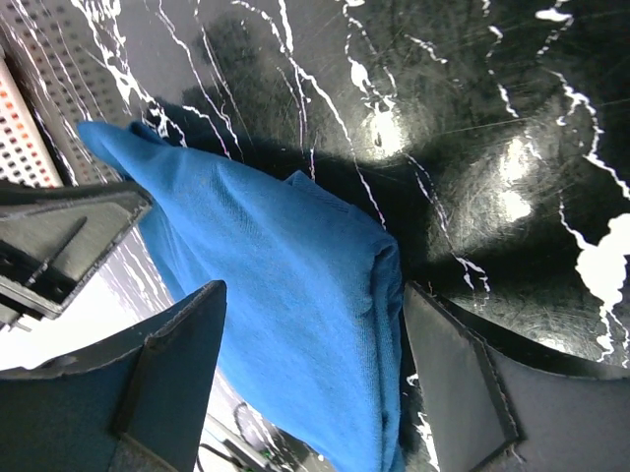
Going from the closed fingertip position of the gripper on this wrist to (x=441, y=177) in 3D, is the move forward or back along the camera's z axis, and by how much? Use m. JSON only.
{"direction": "back", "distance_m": 0.033}

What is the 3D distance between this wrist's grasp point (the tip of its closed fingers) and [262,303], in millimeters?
56

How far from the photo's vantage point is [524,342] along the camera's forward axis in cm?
8.7

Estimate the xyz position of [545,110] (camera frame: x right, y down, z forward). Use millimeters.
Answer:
(53, -30, 89)

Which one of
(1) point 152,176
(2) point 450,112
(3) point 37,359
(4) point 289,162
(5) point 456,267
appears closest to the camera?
(2) point 450,112

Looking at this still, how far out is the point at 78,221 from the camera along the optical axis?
22.4cm

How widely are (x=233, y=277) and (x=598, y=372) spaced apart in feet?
0.540

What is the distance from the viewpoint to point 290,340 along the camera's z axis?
7.72 inches

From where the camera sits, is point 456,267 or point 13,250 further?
point 13,250

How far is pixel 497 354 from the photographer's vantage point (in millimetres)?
78

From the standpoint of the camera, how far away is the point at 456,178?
11.3cm

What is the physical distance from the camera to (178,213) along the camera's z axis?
194 millimetres

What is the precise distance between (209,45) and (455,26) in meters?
0.105

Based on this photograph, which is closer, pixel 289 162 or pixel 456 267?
pixel 456 267

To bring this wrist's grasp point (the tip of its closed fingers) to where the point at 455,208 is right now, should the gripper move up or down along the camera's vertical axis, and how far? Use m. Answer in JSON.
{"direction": "up", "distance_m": 0.029}

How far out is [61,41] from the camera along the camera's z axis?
10.02 inches

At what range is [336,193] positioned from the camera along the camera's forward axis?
15.2 cm

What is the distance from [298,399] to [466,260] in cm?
14.5

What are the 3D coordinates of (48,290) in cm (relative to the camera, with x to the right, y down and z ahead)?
(-15.8, 3.0, 22.4)

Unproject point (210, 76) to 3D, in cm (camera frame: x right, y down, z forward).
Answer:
(-4.7, -7.1, 16.7)

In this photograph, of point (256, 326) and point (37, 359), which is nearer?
point (256, 326)

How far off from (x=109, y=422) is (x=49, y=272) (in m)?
0.202

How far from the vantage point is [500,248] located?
4.55 inches

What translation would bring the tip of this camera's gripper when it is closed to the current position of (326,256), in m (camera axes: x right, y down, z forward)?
(0.004, -0.014, -0.011)

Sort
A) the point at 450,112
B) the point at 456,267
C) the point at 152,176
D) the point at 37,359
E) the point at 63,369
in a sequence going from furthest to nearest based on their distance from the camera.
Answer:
the point at 37,359
the point at 152,176
the point at 456,267
the point at 450,112
the point at 63,369

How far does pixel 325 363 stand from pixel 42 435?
0.138m

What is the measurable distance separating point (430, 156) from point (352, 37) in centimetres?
4.2
